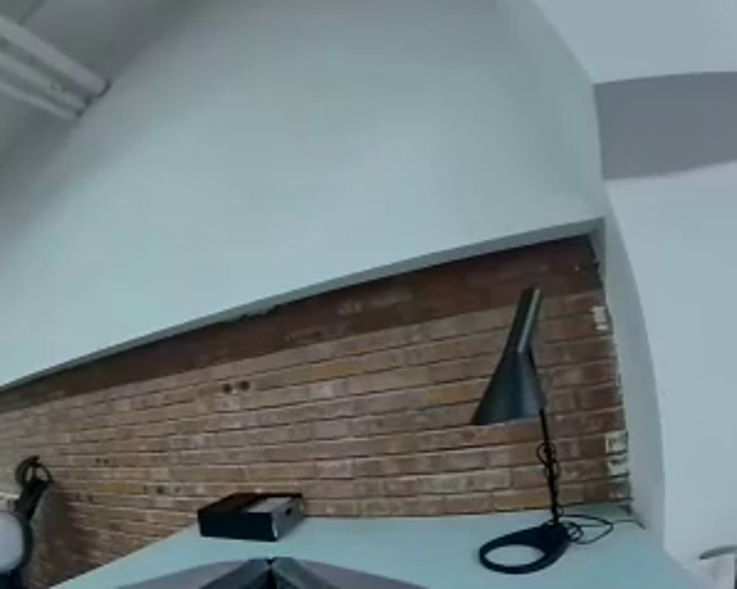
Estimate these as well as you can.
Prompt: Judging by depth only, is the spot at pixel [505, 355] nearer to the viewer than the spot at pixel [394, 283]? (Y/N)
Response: Y

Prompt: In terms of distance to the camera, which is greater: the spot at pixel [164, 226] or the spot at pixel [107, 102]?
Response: The spot at pixel [107, 102]

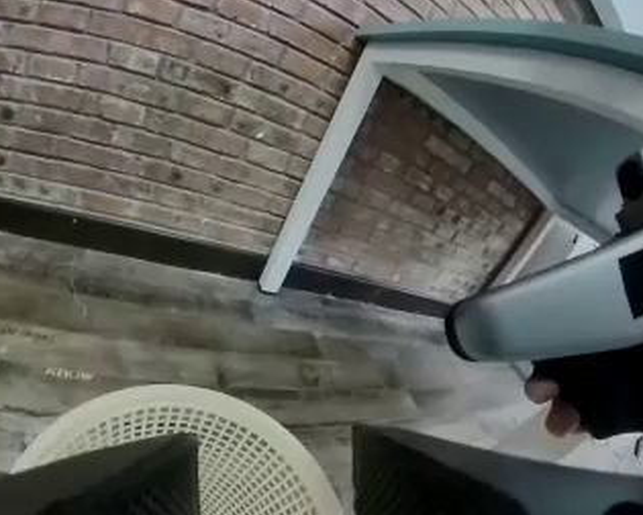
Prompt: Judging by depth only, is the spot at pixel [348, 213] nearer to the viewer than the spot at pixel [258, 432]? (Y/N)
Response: N

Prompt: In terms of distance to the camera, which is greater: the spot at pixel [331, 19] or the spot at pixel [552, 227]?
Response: The spot at pixel [552, 227]

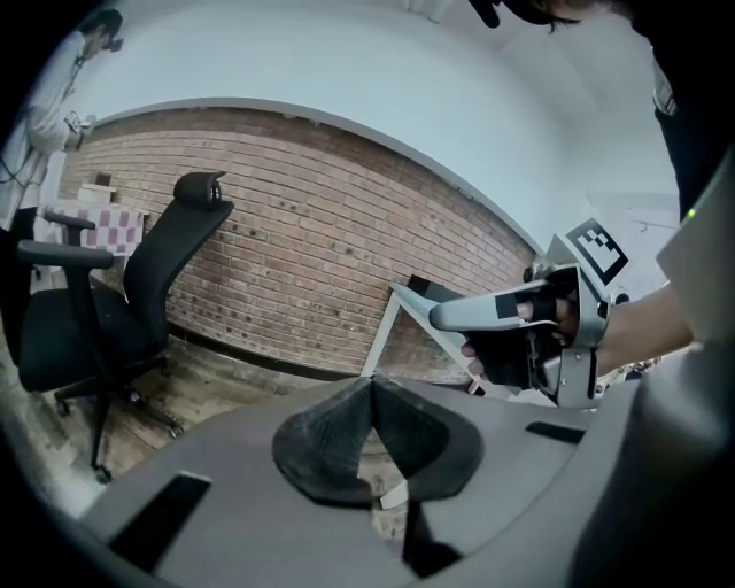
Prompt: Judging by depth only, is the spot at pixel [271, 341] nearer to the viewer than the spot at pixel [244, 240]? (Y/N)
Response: N

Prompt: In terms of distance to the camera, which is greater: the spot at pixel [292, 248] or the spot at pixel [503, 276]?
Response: The spot at pixel [503, 276]

